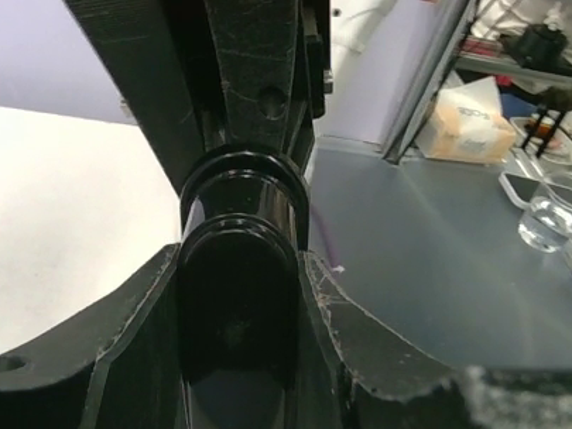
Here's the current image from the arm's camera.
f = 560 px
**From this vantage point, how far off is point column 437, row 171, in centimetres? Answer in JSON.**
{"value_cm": 88.3}

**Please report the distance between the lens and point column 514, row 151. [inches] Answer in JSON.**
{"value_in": 38.7}

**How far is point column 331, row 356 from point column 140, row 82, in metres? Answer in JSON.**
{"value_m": 0.094}

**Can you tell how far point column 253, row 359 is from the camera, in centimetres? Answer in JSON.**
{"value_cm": 12.7}

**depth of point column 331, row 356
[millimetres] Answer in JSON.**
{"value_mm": 79}

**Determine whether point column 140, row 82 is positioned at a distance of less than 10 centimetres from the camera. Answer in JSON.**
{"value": false}

